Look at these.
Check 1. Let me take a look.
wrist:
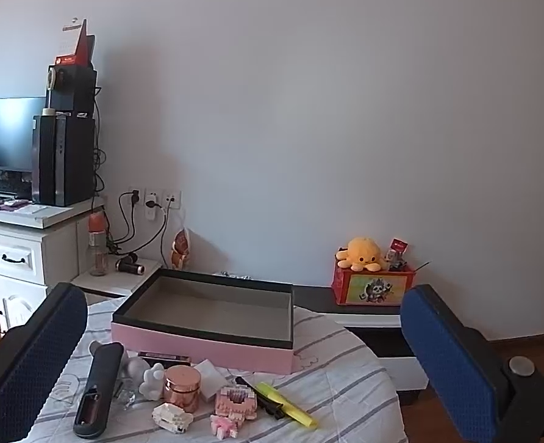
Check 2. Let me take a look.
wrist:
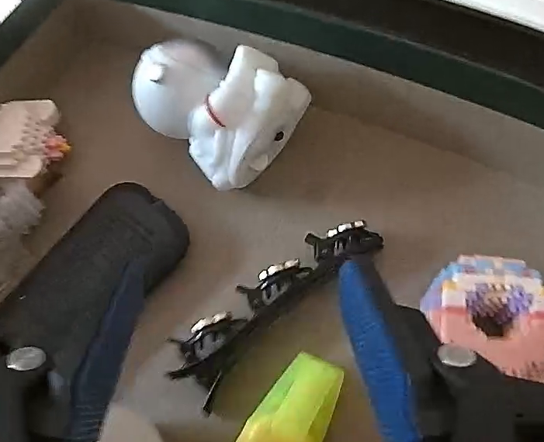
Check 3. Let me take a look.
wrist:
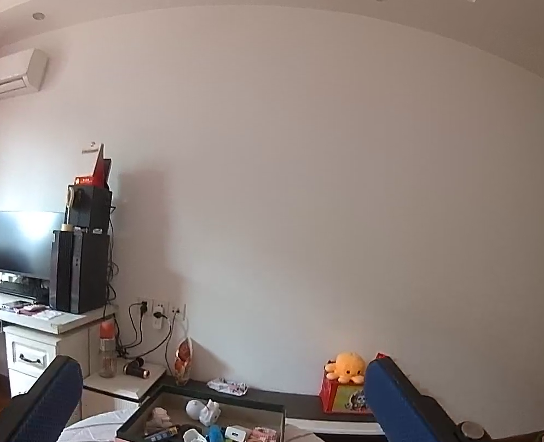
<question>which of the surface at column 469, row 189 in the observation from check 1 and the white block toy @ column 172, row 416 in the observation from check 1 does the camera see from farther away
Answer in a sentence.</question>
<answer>Of the surface at column 469, row 189 in the observation from check 1 and the white block toy @ column 172, row 416 in the observation from check 1, the more remote from the camera is the surface at column 469, row 189 in the observation from check 1.</answer>
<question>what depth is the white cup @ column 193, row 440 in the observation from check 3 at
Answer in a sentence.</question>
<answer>Seen from the camera, the white cup @ column 193, row 440 in the observation from check 3 lies at a depth of 480 mm.</answer>
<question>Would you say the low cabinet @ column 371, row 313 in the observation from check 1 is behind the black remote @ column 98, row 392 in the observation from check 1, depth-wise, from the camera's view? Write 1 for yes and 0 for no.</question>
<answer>1</answer>
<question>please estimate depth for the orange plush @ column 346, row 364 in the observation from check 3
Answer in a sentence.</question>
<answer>The camera is separated from the orange plush @ column 346, row 364 in the observation from check 3 by 1394 mm.</answer>
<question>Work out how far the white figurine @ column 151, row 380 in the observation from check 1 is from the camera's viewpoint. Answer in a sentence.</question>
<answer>Relative to the camera, the white figurine @ column 151, row 380 in the observation from check 1 sits at a depth of 432 mm.</answer>
